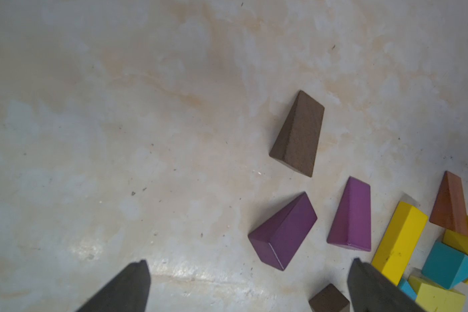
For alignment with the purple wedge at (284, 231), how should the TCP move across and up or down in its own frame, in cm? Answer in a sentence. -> Go 3.3 centimetres to the right and 5.4 centimetres down.
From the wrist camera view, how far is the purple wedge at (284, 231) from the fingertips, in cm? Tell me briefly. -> About 9.4 centimetres from the purple wedge at (284, 231).
